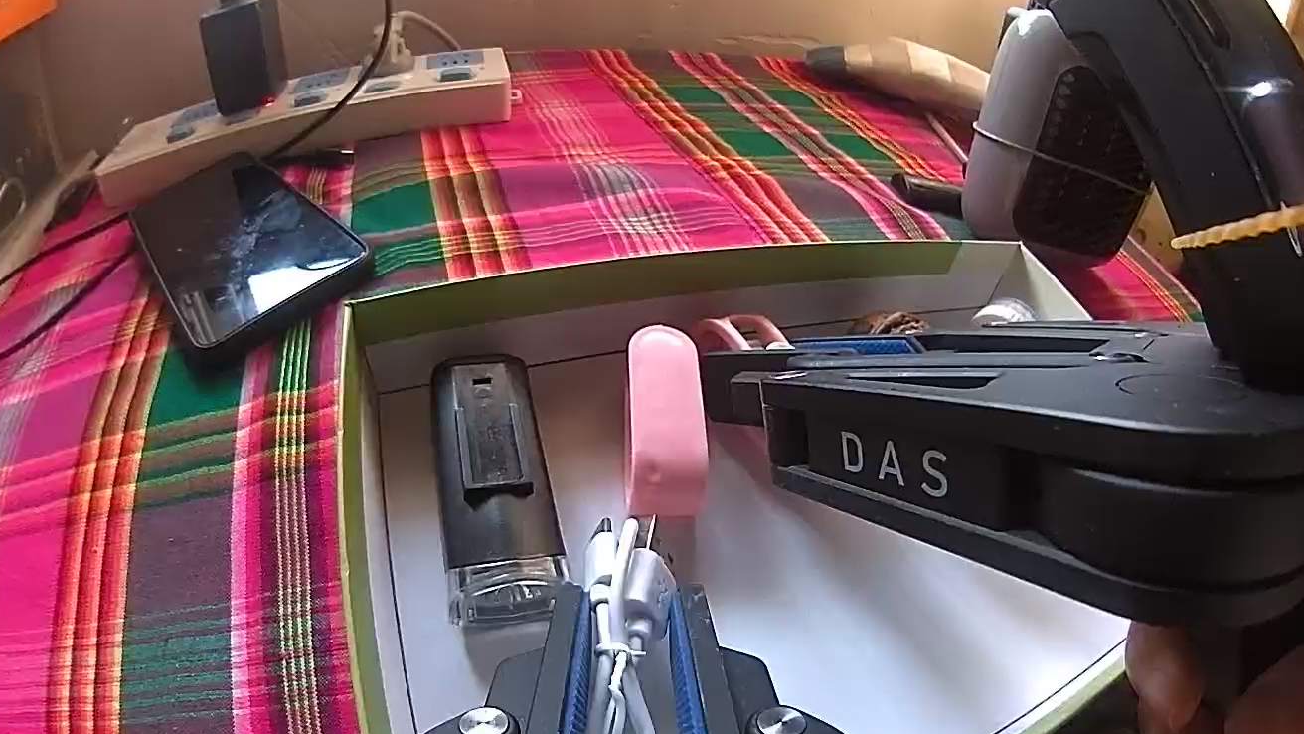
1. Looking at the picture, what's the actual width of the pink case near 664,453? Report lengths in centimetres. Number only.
1.8
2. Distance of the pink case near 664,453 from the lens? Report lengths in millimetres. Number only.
136
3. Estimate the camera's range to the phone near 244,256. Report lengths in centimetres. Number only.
19.3
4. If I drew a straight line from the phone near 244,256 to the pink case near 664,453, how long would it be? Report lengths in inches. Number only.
7.1
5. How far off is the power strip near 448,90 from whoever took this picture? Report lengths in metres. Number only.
0.270
